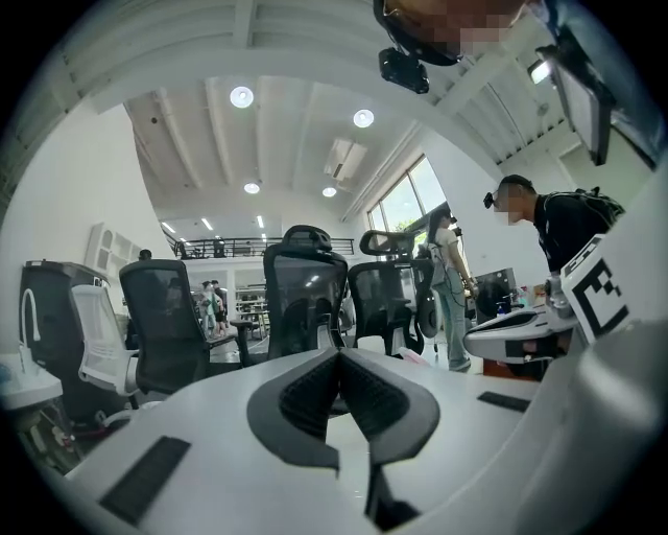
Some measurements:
A string stretched from the point at column 266, row 134 to the point at column 254, row 278 would measure 4.36 meters.
A string stretched from the point at column 303, row 132 to the point at column 358, row 203 would measure 2.72 meters.
A string stretched from the point at column 347, row 136 to the point at column 290, row 170 would measure 2.17 meters.
In camera coordinates, the point at column 266, row 134 has a depth of 3.38 meters.
Between the point at column 330, row 177 and the point at column 303, row 132, the one more in the foreground is the point at column 303, row 132.
The depth of the point at column 254, row 278 is 4.82 meters.
The point at column 347, row 136 is at a depth of 3.52 meters.
The depth of the point at column 358, row 203 is 5.01 meters.
